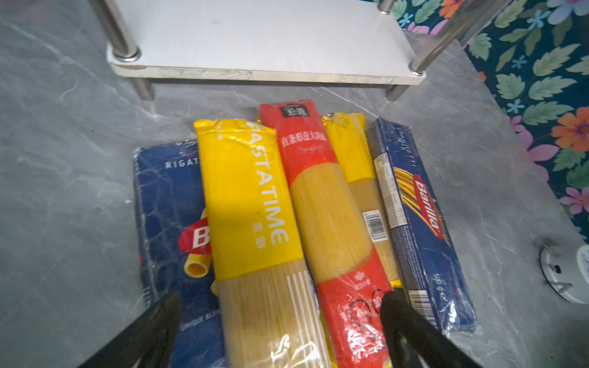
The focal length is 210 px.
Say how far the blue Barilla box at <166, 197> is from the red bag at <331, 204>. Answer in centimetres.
about 17.1 centimetres

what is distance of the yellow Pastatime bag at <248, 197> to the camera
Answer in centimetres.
about 19.4 centimetres

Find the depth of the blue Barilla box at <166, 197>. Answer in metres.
about 0.203 metres

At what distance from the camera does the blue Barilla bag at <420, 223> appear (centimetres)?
about 25.0 centimetres

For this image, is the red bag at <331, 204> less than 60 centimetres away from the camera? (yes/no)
yes

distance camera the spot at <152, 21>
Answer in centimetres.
about 28.0 centimetres

